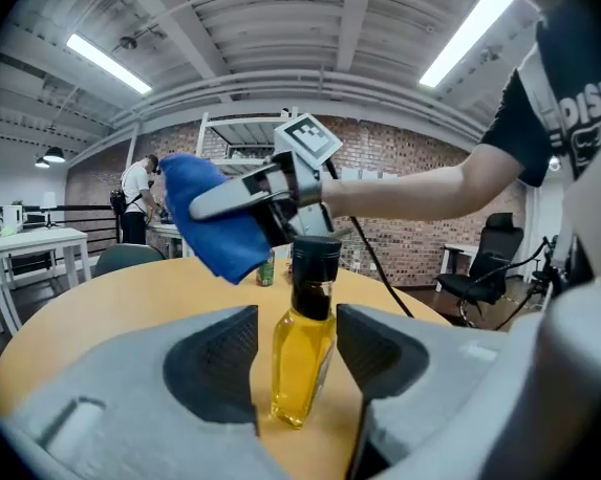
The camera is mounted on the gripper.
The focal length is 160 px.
Given 4 inches, is the point at 310,152 nearer the camera than that? True or false?
=> False
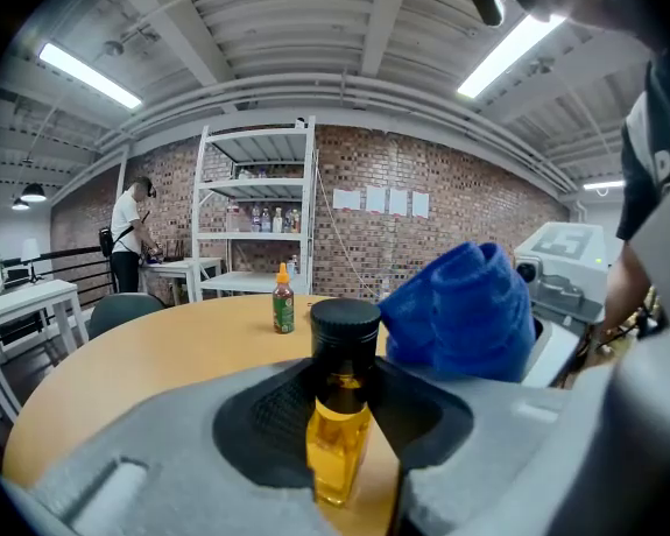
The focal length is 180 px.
Given 100 inches, is the point at 240,279 nearer the camera than that? True or false?
=> True
